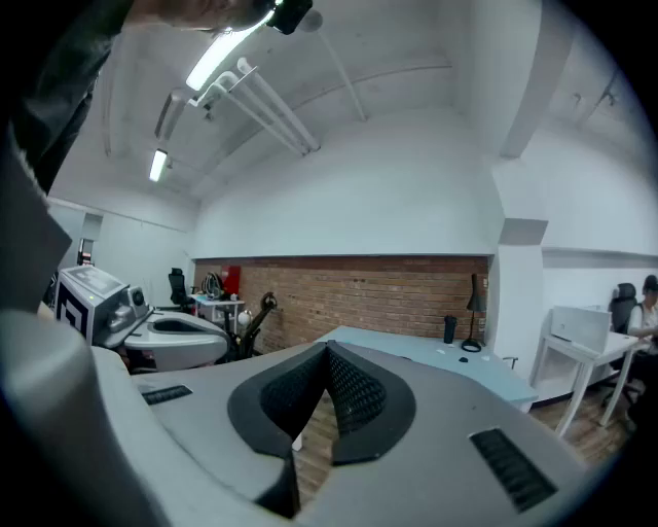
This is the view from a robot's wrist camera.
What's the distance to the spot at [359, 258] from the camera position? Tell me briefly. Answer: It's roughly 1.40 meters from the lens.
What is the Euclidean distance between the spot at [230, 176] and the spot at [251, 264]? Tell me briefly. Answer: I'd say 1.98 meters.
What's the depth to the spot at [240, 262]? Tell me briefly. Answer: Its depth is about 2.23 meters.
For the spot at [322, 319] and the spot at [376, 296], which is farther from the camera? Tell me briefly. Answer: The spot at [322, 319] is farther.
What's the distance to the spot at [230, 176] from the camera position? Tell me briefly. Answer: Estimated at 2.56 meters.
